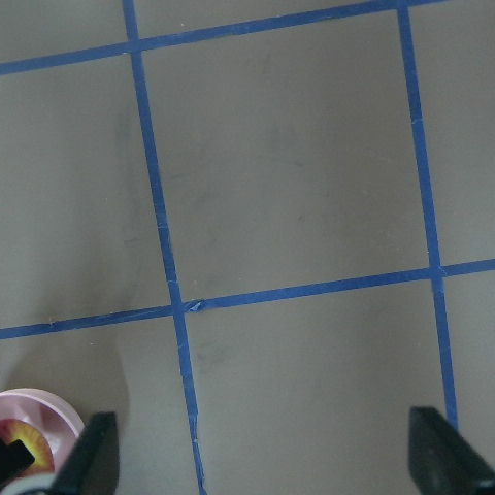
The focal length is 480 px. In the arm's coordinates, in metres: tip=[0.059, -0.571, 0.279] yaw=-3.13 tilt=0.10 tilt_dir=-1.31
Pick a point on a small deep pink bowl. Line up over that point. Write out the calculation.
Small deep pink bowl: at (42, 409)
Where the gripper would land: (248, 309)
Error right in the picture ~ -0.181 m
Error up in the picture ~ -0.080 m
Picture right, in the arm's axes = (cos(yaw), sin(yaw)) = (cos(-3.13), sin(-3.13)) = (-1.000, -0.012)
Picture up, in the arm's axes = (-sin(yaw), cos(yaw)) = (0.012, -1.000)
Move = error right * picture right + error up * picture up = -0.181 * (-1.000, -0.012) + (-0.080) * (0.012, -1.000) = (0.180, 0.082) m
Goal = tip + move = (0.059, -0.571) + (0.180, 0.082) = (0.239, -0.489) m
Length of the move = sqrt(0.180**2 + 0.082**2) = 0.198 m
Lined up already (within 0.02 m)? 0.198 >= 0.02, so no
